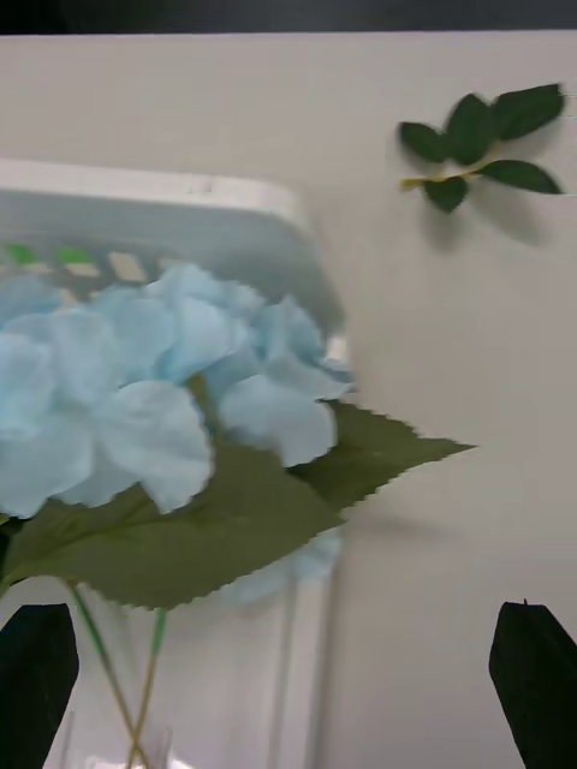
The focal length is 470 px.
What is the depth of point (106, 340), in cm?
14.1
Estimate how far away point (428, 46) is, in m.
0.35
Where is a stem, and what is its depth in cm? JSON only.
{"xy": [150, 663], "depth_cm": 24.1}
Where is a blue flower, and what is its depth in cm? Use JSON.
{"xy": [89, 434], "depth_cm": 13.3}
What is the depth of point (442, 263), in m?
0.30
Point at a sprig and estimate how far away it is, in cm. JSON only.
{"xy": [474, 135], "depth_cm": 32.0}
